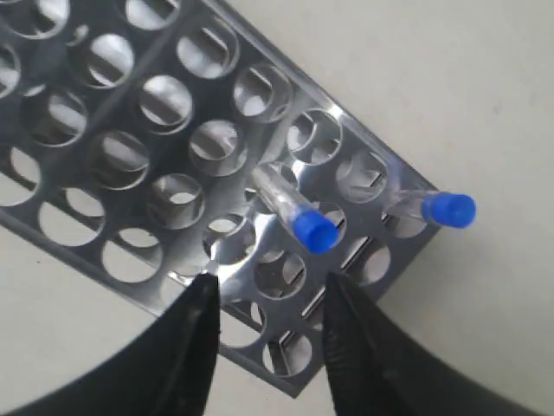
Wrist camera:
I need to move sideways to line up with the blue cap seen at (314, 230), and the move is 13mm to the right.
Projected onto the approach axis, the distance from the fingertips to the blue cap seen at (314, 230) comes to 20mm.
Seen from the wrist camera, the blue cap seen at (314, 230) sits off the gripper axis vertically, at 13mm up.
